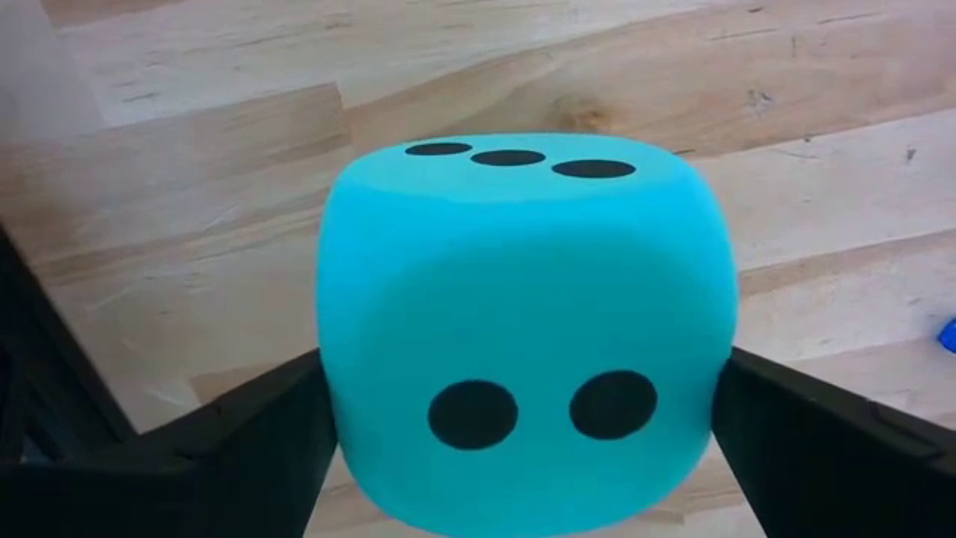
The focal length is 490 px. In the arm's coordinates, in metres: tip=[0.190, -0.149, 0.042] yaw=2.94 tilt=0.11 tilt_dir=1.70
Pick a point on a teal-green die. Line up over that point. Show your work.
Teal-green die: at (523, 320)
Going straight down, the gripper lands at: (527, 357)
Gap right in the picture ≈ -0.004 m
Gap up in the picture ≈ 0.023 m
Picture right, in the arm's axes = (cos(yaw), sin(yaw)) = (cos(2.94), sin(2.94)) = (-0.980, 0.200)
Picture up, in the arm's axes = (-sin(yaw), cos(yaw)) = (-0.200, -0.980)
Move = gap right * picture right + gap up * picture up = -0.004 * (-0.980, 0.200) + 0.023 * (-0.200, -0.980) = (-0.001, -0.023) m
New position = tip + move = (0.190, -0.149) + (-0.001, -0.023) = (0.189, -0.172) m
Length of the move = sqrt((-0.001)^2 + (-0.023)^2) = 0.023 m
Lined up before the move (within 0.02 m)? 0.023 >= 0.02, so no
